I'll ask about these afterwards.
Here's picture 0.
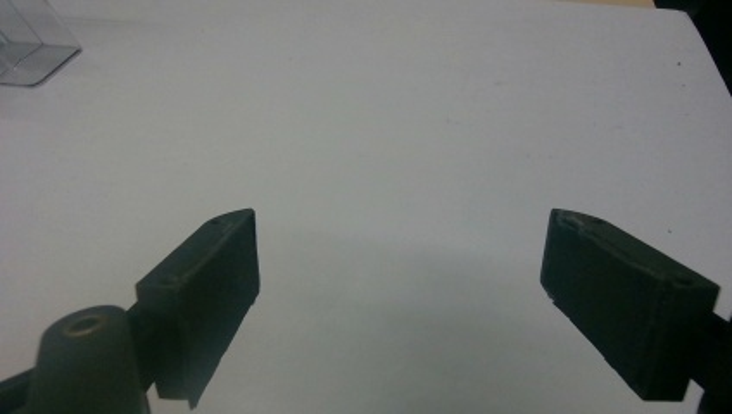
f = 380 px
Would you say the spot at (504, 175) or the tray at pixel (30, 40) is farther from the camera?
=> The tray at pixel (30, 40)
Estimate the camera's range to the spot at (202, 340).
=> 7.0 centimetres
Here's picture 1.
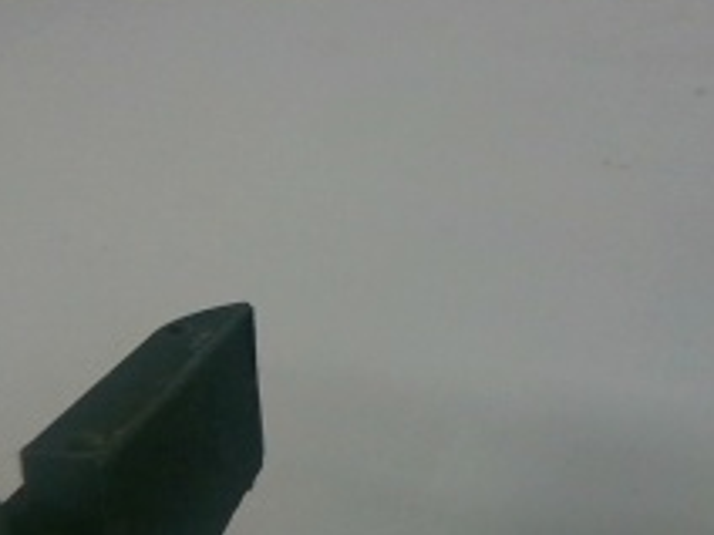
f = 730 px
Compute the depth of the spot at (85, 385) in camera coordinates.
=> 21.1 centimetres
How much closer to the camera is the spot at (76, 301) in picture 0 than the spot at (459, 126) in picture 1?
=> 8.0 centimetres
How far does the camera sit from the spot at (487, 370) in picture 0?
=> 14.5 centimetres
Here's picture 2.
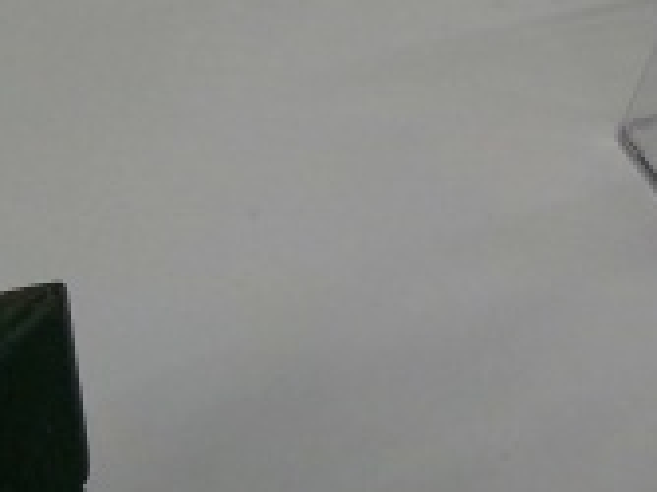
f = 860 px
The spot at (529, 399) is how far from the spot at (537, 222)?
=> 4.8 centimetres
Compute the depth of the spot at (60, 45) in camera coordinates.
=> 23.0 centimetres
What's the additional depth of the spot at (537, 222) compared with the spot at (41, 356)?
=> 11.6 centimetres
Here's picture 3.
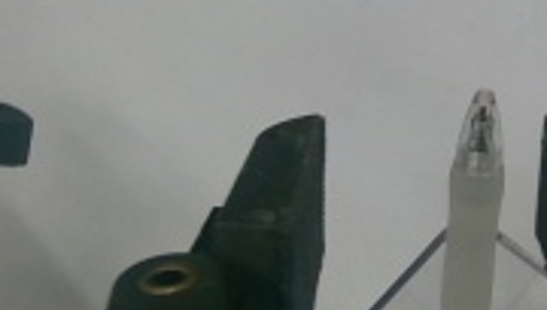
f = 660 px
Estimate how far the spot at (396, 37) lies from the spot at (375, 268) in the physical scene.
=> 11.6 centimetres
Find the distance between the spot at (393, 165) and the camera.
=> 27.3 centimetres
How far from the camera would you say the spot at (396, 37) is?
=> 30.9 centimetres
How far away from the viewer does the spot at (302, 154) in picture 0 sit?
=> 22.5 centimetres
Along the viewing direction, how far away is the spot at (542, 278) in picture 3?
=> 23.0 centimetres
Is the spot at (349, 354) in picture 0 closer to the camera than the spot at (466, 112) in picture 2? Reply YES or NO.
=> YES
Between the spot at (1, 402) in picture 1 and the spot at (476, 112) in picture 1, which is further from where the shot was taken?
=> The spot at (476, 112) in picture 1
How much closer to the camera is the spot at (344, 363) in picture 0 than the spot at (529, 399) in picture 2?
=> 2.3 centimetres
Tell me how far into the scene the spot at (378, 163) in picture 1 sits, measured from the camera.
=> 25.1 centimetres
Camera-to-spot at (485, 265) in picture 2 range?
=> 19.5 centimetres
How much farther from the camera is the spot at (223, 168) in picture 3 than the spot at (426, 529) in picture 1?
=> 13.1 centimetres
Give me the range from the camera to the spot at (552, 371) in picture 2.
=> 17.8 centimetres
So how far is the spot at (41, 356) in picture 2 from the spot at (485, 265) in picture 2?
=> 12.5 centimetres
